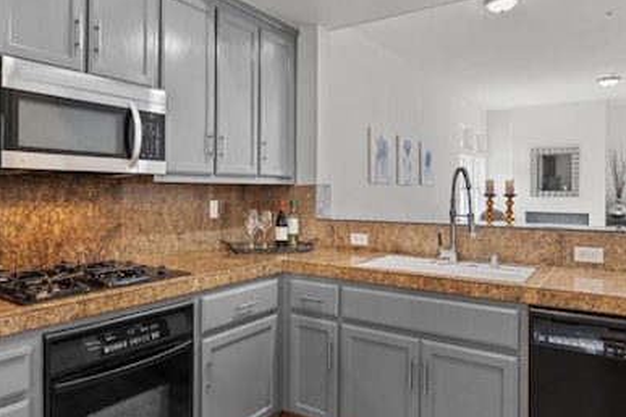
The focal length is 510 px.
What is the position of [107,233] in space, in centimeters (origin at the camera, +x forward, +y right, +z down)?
(244, -103, 12)

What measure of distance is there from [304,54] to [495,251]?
1685mm

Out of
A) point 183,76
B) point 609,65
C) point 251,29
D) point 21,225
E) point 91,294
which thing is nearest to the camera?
point 91,294

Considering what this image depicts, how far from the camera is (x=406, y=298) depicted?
7.82ft

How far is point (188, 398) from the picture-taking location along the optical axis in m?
2.15

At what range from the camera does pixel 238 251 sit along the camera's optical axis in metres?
2.95

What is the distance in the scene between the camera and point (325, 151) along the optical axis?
337 cm

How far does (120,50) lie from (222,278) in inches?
43.2

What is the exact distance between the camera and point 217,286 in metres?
2.27

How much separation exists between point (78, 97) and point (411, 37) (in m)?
3.24

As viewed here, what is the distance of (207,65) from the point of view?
103 inches

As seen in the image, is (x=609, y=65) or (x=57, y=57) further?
(x=609, y=65)

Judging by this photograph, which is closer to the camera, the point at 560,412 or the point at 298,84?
the point at 560,412

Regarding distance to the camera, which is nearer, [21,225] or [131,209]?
[21,225]

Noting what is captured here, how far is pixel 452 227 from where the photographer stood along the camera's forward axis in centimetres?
290

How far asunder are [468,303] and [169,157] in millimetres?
1501

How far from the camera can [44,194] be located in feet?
7.02

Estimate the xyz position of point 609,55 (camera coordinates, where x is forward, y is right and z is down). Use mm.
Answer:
(5053, 2747, -1451)

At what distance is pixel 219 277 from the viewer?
2255 mm

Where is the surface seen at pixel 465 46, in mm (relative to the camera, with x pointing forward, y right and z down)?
(4662, 1338, -1466)

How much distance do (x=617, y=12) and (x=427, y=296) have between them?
2.85m

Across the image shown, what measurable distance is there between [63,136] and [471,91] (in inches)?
233

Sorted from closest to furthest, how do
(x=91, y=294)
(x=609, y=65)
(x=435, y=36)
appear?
(x=91, y=294) < (x=435, y=36) < (x=609, y=65)
